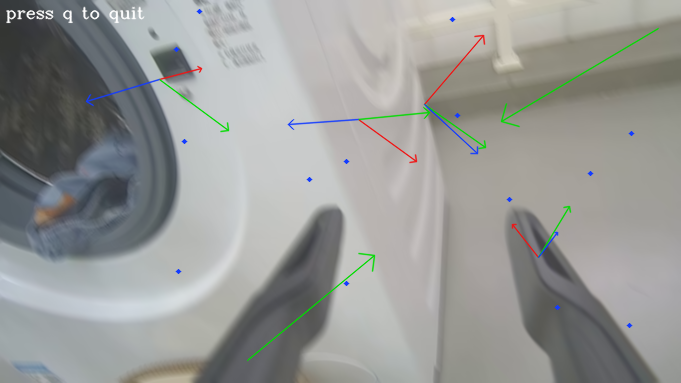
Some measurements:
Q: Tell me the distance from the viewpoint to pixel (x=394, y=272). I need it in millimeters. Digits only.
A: 413
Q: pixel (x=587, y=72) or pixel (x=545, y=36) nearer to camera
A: pixel (x=587, y=72)
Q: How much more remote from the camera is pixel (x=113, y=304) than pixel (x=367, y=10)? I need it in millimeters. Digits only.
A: 89
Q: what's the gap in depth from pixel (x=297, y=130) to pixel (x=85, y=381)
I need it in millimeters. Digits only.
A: 344
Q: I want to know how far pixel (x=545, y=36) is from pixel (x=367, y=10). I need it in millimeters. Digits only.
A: 952
